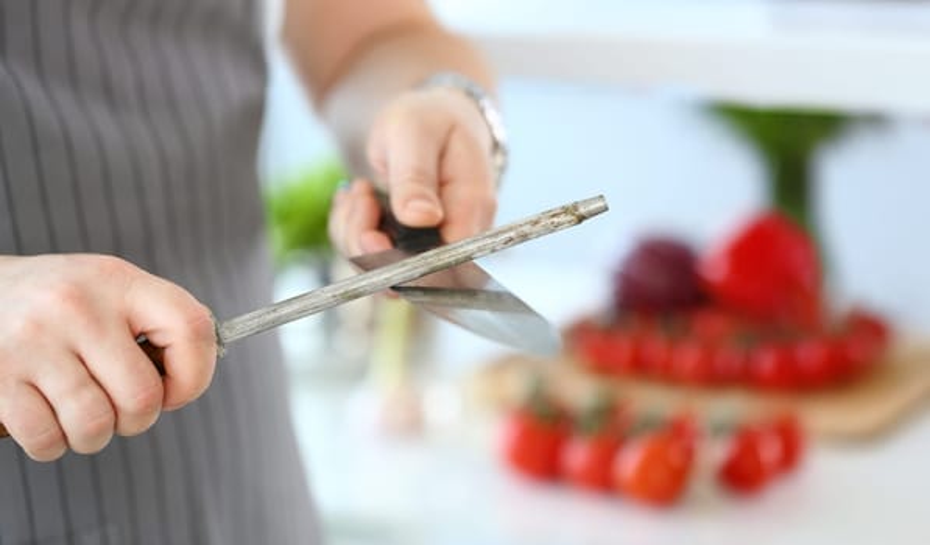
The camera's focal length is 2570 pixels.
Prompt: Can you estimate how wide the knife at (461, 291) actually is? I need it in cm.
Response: 3.7 cm

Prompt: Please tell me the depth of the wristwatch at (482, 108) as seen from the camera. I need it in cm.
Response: 182.5 cm

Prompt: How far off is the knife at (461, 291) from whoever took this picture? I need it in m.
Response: 1.520 m

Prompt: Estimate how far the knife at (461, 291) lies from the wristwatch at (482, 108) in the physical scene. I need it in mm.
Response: 331 mm

